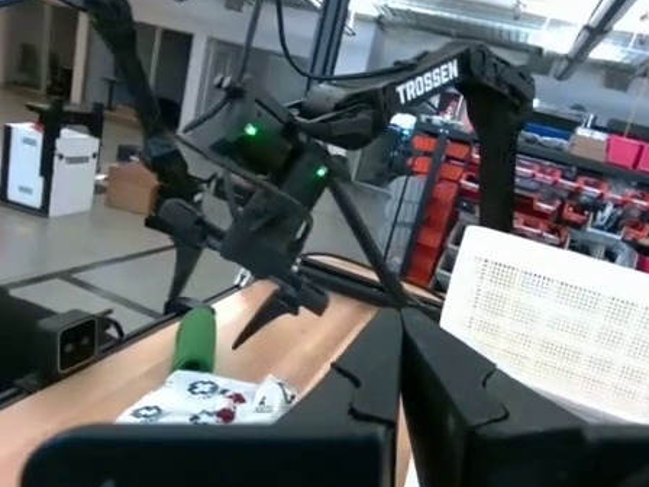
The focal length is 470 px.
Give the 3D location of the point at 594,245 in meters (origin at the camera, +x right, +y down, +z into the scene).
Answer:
(1.211, 0.010, 2.023)

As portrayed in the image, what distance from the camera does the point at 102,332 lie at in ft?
1.53

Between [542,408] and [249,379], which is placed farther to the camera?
[249,379]

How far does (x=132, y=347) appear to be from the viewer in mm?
501

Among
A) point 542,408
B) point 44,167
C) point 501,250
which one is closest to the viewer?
point 542,408

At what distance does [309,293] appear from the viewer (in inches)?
17.93

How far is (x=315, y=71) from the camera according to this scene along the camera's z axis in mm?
743

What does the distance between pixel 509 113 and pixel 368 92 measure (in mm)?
236

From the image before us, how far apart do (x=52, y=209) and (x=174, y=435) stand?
141.81 inches

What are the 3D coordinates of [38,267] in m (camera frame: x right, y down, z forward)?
(-1.482, 0.125, 2.501)

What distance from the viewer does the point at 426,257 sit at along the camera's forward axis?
2644 mm

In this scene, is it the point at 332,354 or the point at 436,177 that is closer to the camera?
the point at 332,354

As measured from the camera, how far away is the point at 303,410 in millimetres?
60

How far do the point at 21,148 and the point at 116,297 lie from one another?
4.790ft

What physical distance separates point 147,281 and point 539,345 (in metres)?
2.52

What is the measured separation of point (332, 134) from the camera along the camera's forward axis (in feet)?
1.40

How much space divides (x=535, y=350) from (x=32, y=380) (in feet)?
1.42

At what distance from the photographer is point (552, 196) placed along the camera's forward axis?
6.908 feet

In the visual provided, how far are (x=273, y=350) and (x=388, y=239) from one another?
2.31 meters

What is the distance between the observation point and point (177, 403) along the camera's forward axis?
14.51 inches

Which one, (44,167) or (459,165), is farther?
(44,167)

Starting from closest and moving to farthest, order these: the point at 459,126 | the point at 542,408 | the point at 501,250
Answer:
the point at 542,408 → the point at 501,250 → the point at 459,126

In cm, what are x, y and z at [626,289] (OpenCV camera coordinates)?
(24.7, 3.7, 36.7)
